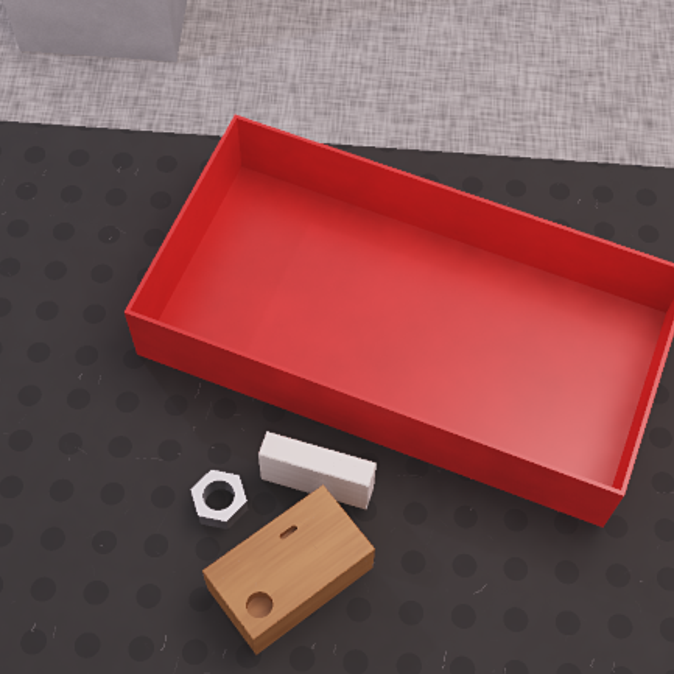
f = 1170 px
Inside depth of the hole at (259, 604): 1.1 cm
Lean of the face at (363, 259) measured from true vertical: 90 degrees
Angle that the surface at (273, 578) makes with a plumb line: 90 degrees
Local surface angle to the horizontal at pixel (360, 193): 90 degrees
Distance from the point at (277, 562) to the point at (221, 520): 5.6 cm
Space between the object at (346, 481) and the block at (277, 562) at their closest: 0.6 cm
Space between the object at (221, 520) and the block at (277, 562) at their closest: 2.4 cm
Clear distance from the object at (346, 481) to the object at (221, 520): 1.4 cm
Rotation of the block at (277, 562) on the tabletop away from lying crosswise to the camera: 37 degrees
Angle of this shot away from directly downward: 28 degrees
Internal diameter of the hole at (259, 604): 1.6 cm
